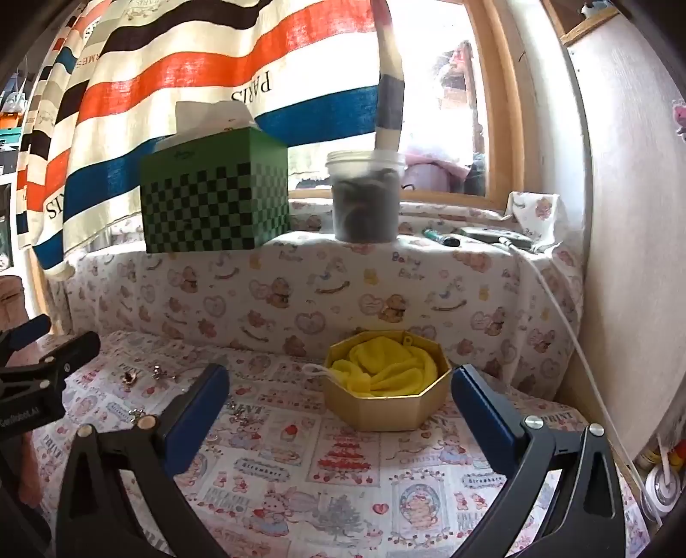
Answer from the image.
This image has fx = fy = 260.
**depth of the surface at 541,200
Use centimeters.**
about 27.2 centimeters

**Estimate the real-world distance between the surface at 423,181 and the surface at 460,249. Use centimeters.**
about 21.5 centimeters

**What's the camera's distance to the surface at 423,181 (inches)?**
about 16.6 inches

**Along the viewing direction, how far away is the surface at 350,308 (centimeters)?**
about 29.6 centimeters

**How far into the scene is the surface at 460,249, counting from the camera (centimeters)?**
about 26.4 centimeters

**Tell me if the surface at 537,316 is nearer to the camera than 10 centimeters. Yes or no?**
no

